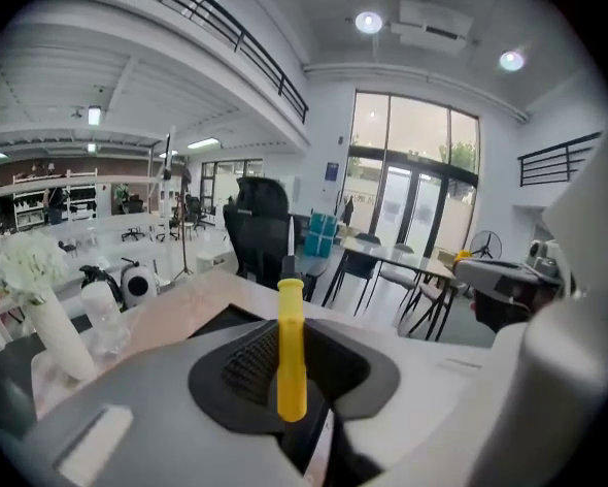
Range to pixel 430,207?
approx. 3.4 metres
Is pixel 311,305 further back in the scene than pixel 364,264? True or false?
false
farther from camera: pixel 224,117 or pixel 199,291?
pixel 224,117
